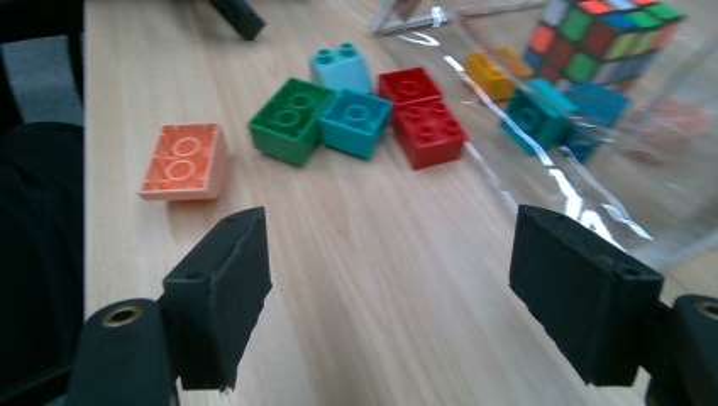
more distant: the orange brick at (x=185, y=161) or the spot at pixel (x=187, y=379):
the orange brick at (x=185, y=161)
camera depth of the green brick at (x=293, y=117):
21.0 centimetres
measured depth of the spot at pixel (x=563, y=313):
8.1 centimetres
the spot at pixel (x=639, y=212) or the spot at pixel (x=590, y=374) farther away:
the spot at pixel (x=639, y=212)
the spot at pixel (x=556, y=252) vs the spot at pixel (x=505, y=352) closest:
the spot at pixel (x=556, y=252)
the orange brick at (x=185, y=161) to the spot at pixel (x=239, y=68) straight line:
11.2 centimetres
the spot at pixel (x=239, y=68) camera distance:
26.8 centimetres
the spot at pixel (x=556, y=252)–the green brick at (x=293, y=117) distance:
16.3 centimetres
